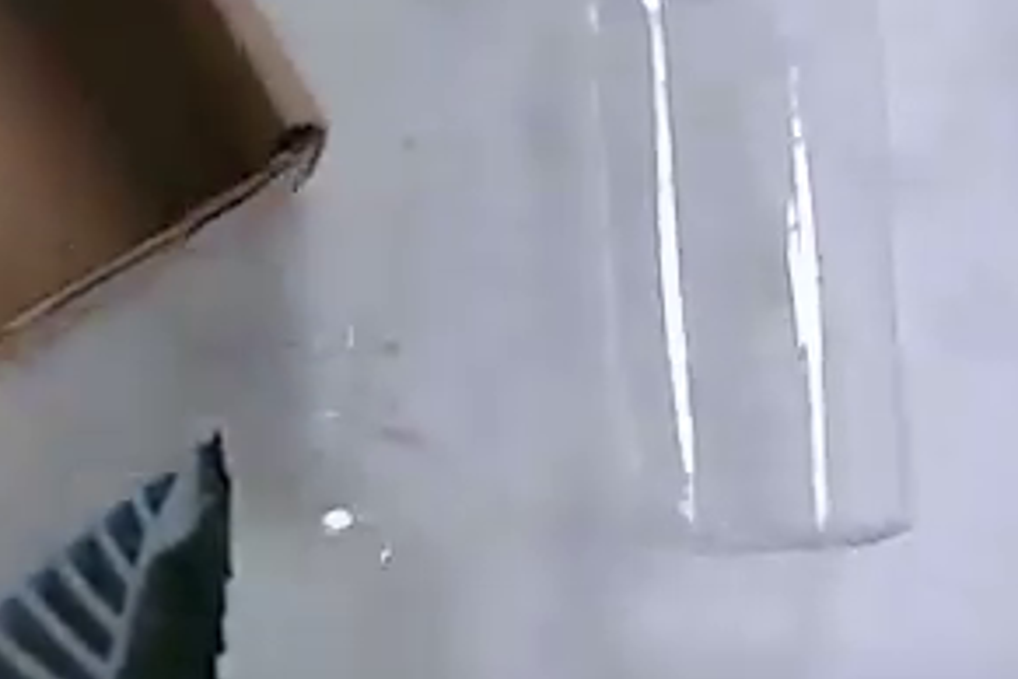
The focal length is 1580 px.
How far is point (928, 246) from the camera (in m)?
0.25
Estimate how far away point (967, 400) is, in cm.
25.1
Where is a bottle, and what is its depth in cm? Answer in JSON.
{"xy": [729, 36], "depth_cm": 25.6}
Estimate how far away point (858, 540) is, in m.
0.25
